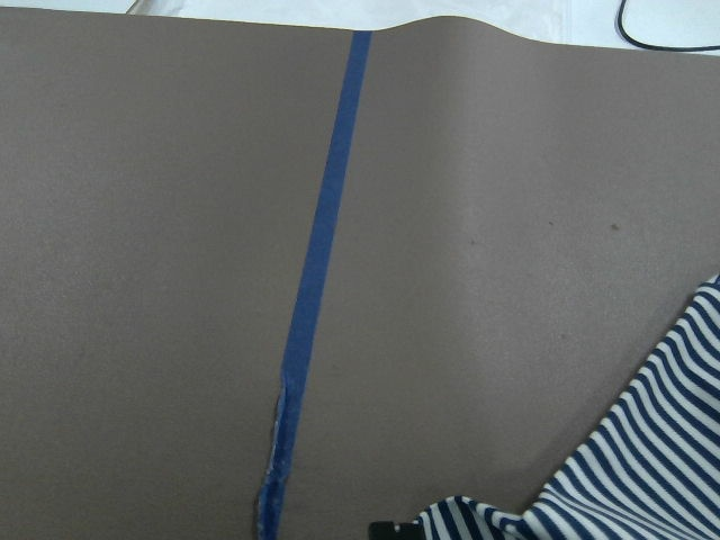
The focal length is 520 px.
What distance is there between point (596, 415) and point (71, 91)? Report lengths in cm. No need to be exact. Just the number.
28
Could you estimate how much farther point (276, 224) is from the camera than point (611, 407)? Report lengths in cm. No need to be exact. Just the number.
4
Depth of point (198, 335) from the viewer? Report lengths in cm. No need to be exact. Just the number.
20
What is the depth value of point (538, 23)? Report lengths in cm. No need to be exact. Just the number.
45
